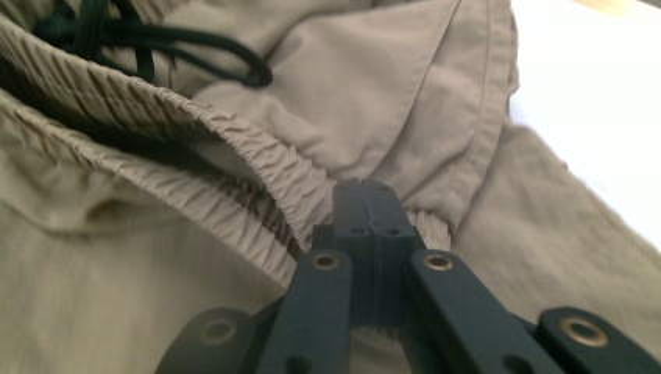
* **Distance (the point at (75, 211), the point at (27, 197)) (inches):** 0.6
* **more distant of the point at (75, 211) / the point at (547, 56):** point at (547, 56)
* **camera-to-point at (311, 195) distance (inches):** 4.4
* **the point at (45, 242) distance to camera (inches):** 4.3
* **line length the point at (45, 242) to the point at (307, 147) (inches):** 3.6
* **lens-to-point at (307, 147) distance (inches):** 5.0
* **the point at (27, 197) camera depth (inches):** 4.5
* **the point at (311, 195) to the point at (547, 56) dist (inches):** 7.9
